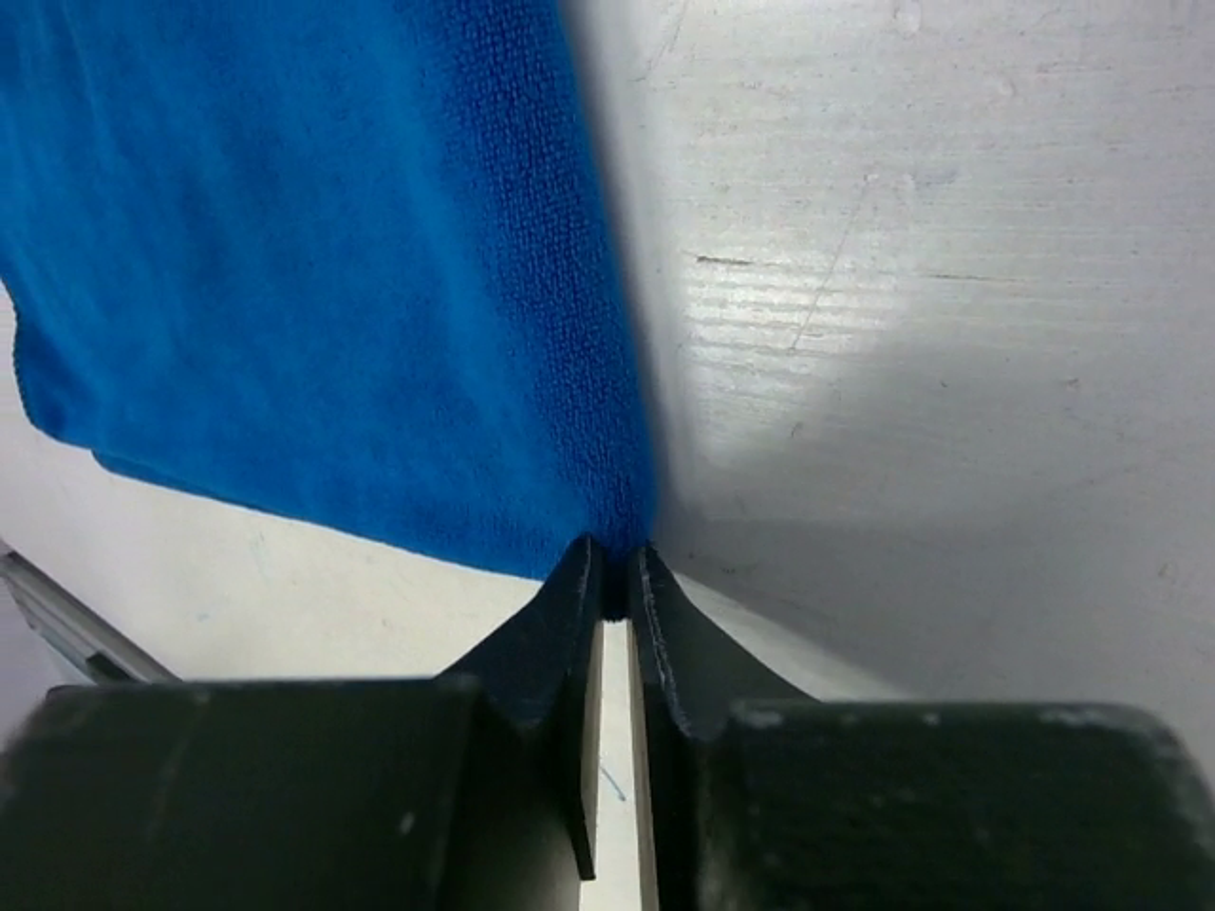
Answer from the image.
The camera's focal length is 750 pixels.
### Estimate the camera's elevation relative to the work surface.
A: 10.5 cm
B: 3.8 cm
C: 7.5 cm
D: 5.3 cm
A: 10.5 cm

